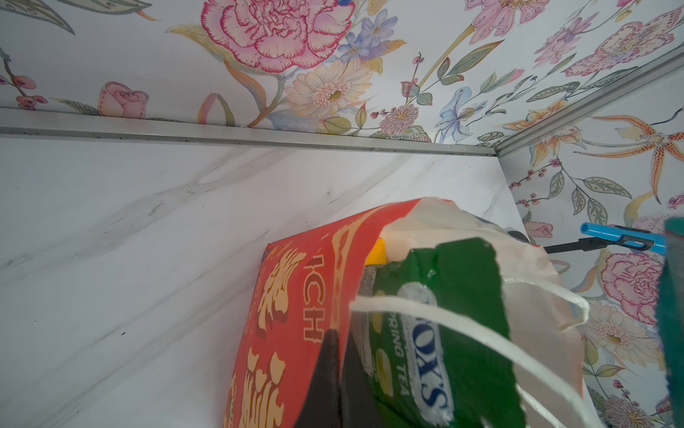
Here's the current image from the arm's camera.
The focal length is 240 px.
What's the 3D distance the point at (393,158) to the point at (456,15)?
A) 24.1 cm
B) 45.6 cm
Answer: A)
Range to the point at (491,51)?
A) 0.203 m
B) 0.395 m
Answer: B)
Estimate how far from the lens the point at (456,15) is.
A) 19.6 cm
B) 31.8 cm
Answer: B)
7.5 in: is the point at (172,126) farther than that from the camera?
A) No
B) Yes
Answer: B)
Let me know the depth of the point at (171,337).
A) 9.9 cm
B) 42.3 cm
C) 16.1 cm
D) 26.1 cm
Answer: D)
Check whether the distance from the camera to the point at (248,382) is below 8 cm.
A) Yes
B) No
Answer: B)
